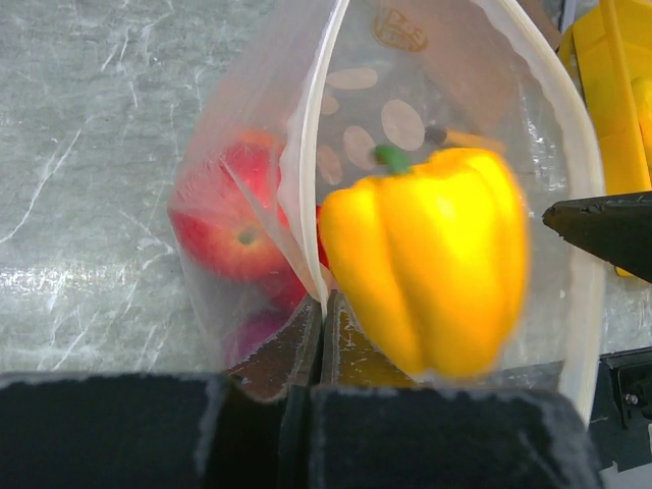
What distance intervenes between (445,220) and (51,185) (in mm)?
274

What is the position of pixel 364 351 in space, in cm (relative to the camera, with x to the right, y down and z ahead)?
(0.8, 2.2, 9.1)

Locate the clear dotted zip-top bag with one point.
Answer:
[547,198]

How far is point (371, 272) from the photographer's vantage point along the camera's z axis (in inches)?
6.10

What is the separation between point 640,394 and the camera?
49.6cm

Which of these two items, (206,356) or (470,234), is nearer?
(470,234)

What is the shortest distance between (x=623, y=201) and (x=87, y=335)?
30.7 cm

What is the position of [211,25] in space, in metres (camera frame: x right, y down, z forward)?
(-0.094, -0.180, 0.367)

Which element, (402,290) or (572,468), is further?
(402,290)

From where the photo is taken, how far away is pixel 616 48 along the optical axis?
0.508 m

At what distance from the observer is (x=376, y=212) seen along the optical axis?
0.154 m

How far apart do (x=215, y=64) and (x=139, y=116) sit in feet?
0.254

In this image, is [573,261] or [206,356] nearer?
[573,261]

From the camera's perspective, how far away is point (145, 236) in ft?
1.047

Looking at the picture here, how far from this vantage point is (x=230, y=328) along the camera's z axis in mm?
308

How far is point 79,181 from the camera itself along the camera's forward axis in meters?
0.308

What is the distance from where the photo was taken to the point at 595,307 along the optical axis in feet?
0.551

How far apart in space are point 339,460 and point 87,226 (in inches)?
12.62
